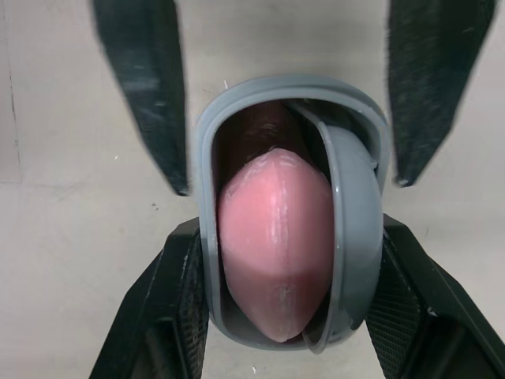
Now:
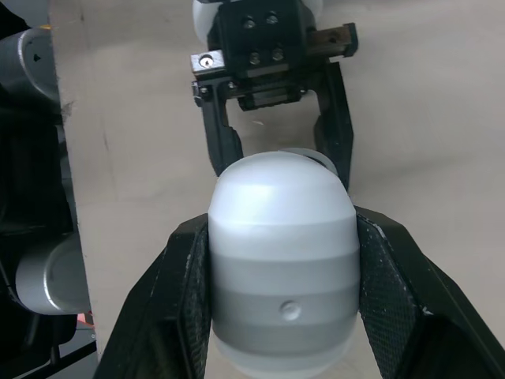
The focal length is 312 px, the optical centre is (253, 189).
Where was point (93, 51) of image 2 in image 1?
out of view
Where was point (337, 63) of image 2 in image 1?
moved
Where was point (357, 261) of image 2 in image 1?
on the gripper
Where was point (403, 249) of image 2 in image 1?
on the gripper
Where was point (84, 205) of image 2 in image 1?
out of view
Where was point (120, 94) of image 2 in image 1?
[46, 54]
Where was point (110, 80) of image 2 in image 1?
[34, 33]
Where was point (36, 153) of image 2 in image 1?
out of view
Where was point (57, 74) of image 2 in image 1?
out of view
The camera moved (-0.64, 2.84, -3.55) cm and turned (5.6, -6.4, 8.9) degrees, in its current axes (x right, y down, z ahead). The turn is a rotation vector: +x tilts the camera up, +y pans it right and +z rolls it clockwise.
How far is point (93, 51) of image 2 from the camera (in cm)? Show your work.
Match in image 1: out of view, so can't triangulate
Depth ≈ 22.1 cm
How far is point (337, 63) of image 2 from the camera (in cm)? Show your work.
Match in image 1: it moved, so can't triangulate
Depth ≈ 14.9 cm
